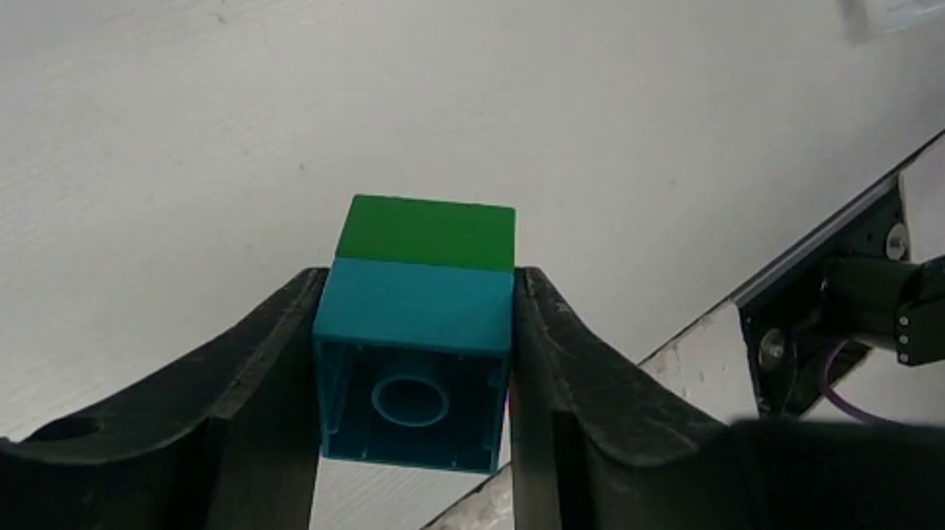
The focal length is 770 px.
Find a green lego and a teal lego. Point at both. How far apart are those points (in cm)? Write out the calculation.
Green lego: pixel (429, 231), depth: about 14.0 cm
Teal lego: pixel (409, 353), depth: about 12.6 cm
Offset across the image: about 2.0 cm
Depth offset = 14.0 - 12.6 = 1.4 cm
Distance = sqrt(offset across the image^2 + depth offset^2) = sqrt(2.0^2 + 1.4^2) = 2.4 cm
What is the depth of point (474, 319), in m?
0.124
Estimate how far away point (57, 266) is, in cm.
27.4
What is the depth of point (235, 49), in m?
0.300
